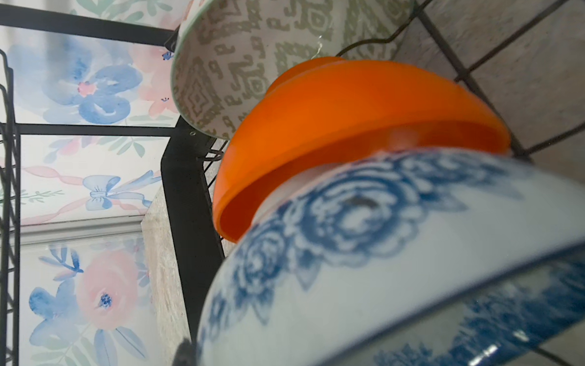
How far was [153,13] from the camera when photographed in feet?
0.919

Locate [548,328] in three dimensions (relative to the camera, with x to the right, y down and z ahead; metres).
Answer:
(0.072, 0.040, 0.123)

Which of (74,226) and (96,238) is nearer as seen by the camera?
(74,226)

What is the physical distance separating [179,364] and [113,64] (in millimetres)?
324

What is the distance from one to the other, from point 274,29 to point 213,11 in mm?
44

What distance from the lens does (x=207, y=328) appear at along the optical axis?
0.257ft

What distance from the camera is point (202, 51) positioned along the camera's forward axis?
182 mm

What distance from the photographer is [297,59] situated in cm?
21.9

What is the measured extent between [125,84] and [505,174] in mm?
363

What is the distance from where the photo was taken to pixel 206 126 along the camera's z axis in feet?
0.614

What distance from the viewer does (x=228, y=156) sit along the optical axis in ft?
0.408

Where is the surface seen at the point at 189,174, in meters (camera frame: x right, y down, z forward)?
(-0.110, -0.008, 0.333)

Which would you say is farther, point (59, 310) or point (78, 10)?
point (59, 310)

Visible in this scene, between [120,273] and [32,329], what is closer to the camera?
[32,329]

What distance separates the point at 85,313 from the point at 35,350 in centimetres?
9.7

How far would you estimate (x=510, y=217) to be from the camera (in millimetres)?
68

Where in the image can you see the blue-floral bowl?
(394, 286)

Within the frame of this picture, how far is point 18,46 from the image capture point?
24.8cm
